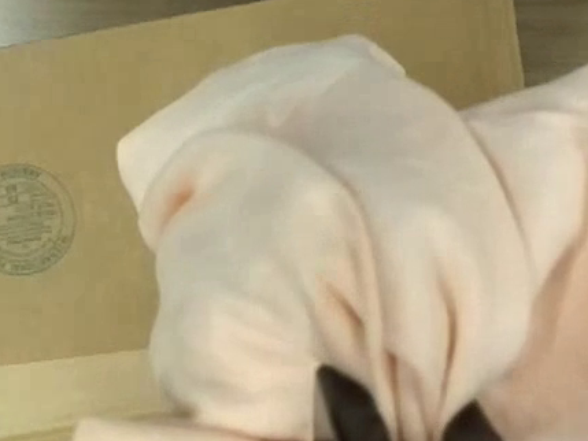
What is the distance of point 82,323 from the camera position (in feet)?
1.481

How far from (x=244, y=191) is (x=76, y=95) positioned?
11.57 inches

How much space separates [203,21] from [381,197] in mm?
302

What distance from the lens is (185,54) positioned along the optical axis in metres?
0.449

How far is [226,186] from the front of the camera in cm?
17.6

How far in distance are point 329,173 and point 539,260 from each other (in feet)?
0.121

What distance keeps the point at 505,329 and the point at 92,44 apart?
32.7 centimetres

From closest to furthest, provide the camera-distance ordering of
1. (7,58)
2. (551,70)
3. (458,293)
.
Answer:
(458,293)
(7,58)
(551,70)

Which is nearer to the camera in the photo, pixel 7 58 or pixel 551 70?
pixel 7 58

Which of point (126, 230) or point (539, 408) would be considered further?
point (126, 230)

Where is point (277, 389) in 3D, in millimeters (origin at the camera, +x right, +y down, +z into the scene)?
(-3, 27, 161)

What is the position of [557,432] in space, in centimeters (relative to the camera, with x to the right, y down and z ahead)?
(4.3, 3.5, 16.9)

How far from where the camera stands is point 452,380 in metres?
0.156

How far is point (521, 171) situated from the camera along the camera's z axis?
171mm

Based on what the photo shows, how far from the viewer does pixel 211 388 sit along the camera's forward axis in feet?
0.530

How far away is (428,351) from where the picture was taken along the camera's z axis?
0.513ft

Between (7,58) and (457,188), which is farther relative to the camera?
(7,58)

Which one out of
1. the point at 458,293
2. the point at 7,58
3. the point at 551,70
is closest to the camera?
the point at 458,293

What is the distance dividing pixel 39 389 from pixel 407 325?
330 mm

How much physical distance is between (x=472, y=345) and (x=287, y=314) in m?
0.029

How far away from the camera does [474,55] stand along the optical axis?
1.491ft

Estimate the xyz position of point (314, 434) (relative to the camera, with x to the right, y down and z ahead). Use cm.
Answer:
(0.3, 3.4, 15.9)

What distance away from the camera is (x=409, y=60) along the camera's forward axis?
0.453 metres
